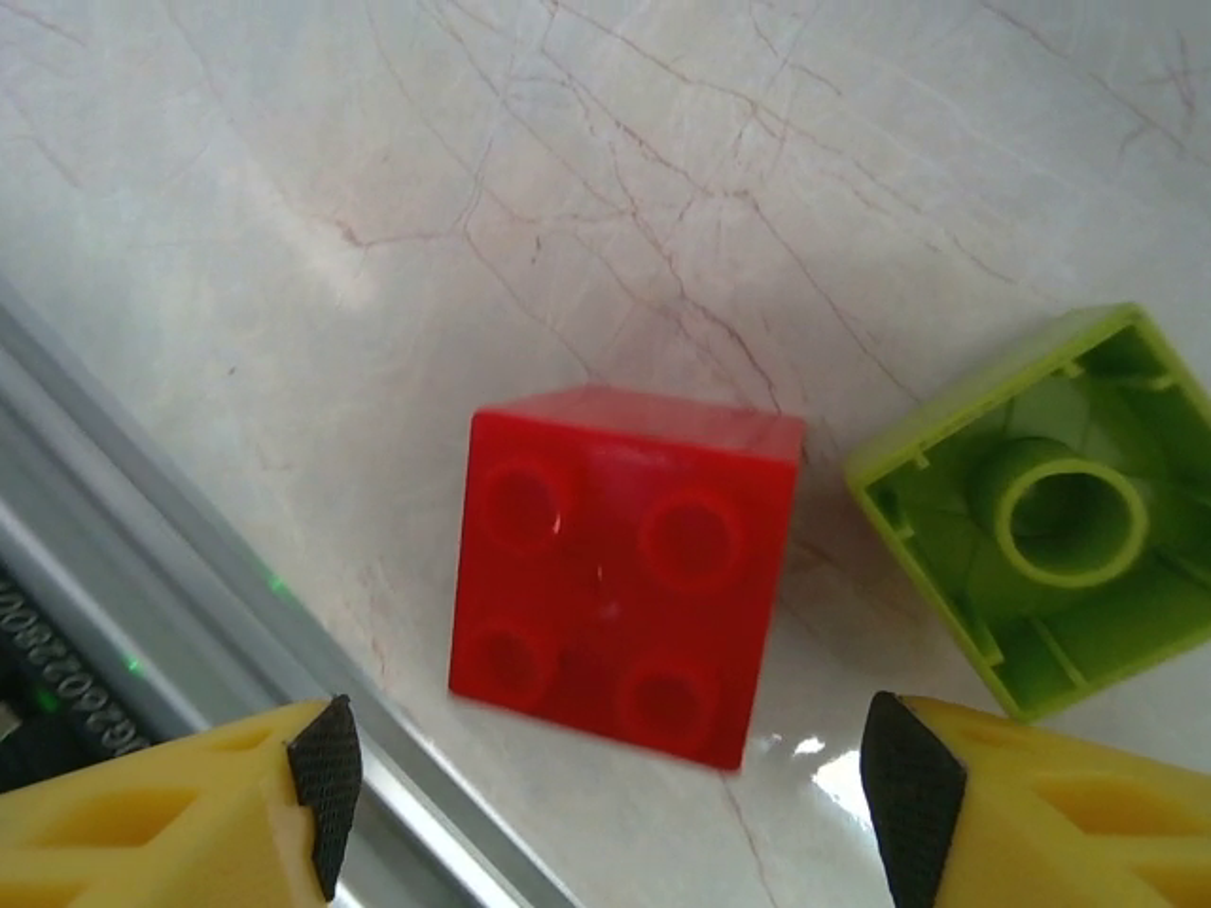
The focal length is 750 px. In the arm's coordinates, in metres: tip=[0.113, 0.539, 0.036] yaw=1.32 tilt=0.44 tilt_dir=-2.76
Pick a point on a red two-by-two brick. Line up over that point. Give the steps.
Red two-by-two brick: pixel (625, 568)
Where the gripper would land: (644, 672)
Gap right in the picture ≈ 0.007 m, after correcting for the viewing angle (in raw pixels, the point is left of the landing spot)
Gap up in the picture ≈ 0.026 m
Picture right, in the arm's axes = (cos(yaw), sin(yaw)) = (cos(1.32), sin(1.32)) = (0.248, 0.969)
Picture up, in the arm's axes = (-sin(yaw), cos(yaw)) = (-0.969, 0.248)
Move = gap right × picture right + gap up × picture up = 0.007 × (0.248, 0.969) + 0.026 × (-0.969, 0.248) = (-0.023, 0.013) m
Target = tip + move = (0.113, 0.539) + (-0.023, 0.013) = (0.090, 0.552) m
Length of the move = √((-0.023)² + 0.013²) = 0.026 m
Lined up before the move (within 0.02 m)? 0.026 ≥ 0.02, so no
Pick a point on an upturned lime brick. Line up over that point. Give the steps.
Upturned lime brick: pixel (1051, 511)
Where the gripper would land: (644, 672)
Gap right in the picture ≈ 0.052 m
Gap up in the picture ≈ 0.027 m
Picture right, in the arm's axes = (cos(yaw), sin(yaw)) = (cos(1.32), sin(1.32)) = (0.248, 0.969)
Picture up, in the arm's axes = (-sin(yaw), cos(yaw)) = (-0.969, 0.248)
Move = gap right × picture right + gap up × picture up = 0.052 × (0.248, 0.969) + 0.027 × (-0.969, 0.248) = (-0.013, 0.057) m
Target = tip + move = (0.113, 0.539) + (-0.013, 0.057) = (0.100, 0.596) m
Length of the move = √((-0.013)² + 0.057²) = 0.058 m
Lined up before the move (within 0.02 m)? 0.058 ≥ 0.02, so no
